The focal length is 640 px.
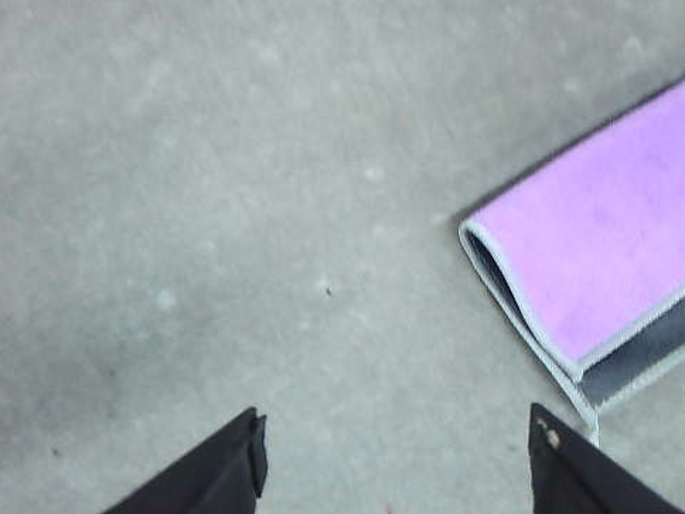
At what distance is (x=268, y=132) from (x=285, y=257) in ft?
0.23

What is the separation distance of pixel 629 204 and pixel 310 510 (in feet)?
0.76

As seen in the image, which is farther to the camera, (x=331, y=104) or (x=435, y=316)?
(x=331, y=104)

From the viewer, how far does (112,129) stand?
357mm

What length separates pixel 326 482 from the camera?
0.32 metres

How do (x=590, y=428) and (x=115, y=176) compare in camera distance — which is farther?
(x=115, y=176)

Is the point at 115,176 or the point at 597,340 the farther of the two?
the point at 115,176

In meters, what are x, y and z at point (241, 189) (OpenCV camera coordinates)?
(-0.054, -0.036, 0.352)

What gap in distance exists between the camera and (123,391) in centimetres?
32.4

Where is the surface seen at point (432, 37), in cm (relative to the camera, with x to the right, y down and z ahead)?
(5.3, -12.8, 37.8)

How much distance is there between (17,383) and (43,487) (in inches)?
2.02

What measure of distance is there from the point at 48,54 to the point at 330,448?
258 millimetres

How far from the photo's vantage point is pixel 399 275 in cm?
34.3

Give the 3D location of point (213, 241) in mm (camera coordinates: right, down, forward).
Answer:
(-67, -8, 344)

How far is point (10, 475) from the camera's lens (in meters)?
0.31

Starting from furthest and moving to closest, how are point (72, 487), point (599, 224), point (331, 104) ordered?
1. point (331, 104)
2. point (599, 224)
3. point (72, 487)

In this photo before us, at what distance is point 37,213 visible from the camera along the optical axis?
1.130 ft

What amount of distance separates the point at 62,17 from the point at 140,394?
21.1 centimetres

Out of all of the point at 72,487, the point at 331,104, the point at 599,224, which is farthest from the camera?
the point at 331,104

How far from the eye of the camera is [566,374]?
32.5cm

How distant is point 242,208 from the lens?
34.9cm

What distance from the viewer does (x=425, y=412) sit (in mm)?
327

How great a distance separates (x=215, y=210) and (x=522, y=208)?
163mm
